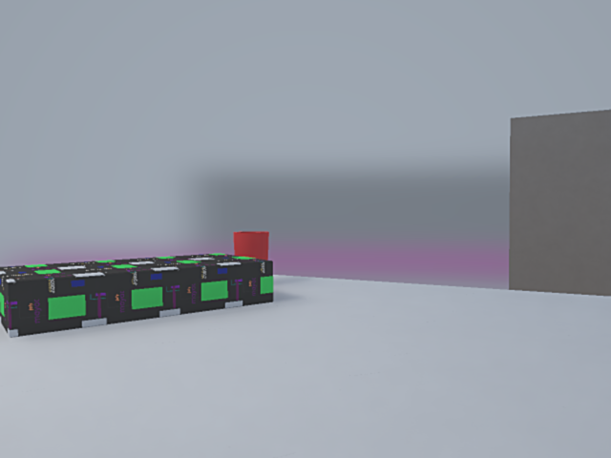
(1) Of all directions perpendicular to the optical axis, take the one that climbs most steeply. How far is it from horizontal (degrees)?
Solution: 88
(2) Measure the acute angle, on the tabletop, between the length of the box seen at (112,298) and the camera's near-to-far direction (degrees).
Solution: 54
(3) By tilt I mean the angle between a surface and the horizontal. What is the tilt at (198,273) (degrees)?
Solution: 90
